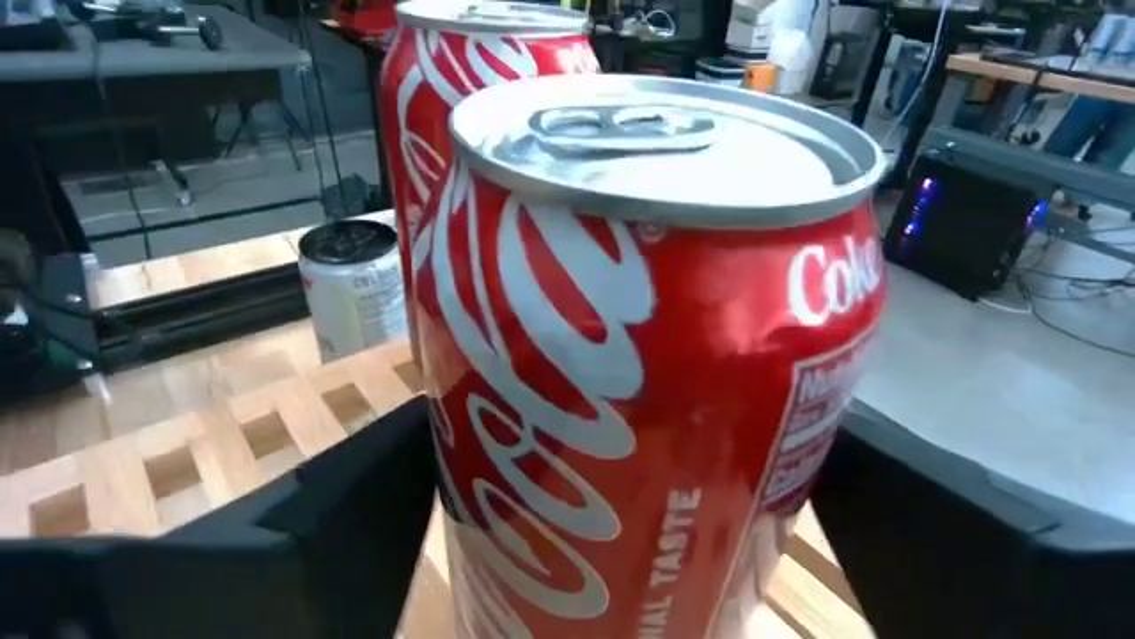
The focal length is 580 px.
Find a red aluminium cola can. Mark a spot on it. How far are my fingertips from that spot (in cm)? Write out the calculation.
Where the fingertips would meet: at (634, 415), depth: about 10.9 cm
Red aluminium cola can: at (651, 283), depth: about 6.0 cm
Forward = object depth - fingertip depth = 6.0 - 10.9 = -4.9 cm
Right of the fingertips: about -0.3 cm
Down from the fingertips: about -2.2 cm
Straight-line distance = sqrt(forward^2 + right^2 + down^2) = sqrt((-4.9)^2 + (-0.3)^2 + (-2.2)^2) = 5.4 cm
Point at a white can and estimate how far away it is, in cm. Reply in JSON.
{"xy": [348, 249], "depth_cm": 33.0}
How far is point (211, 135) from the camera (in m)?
2.937
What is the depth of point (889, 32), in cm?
297.1
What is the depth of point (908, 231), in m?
2.448
